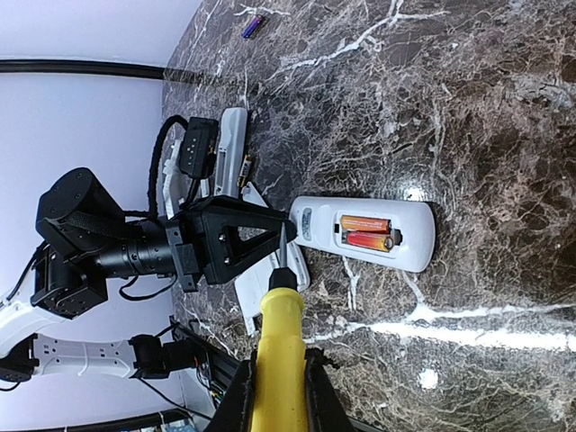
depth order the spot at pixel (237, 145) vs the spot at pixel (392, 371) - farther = The spot at pixel (237, 145)
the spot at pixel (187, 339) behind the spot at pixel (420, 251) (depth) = 41.8 cm
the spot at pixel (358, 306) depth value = 23.8 cm
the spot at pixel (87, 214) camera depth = 21.4 cm
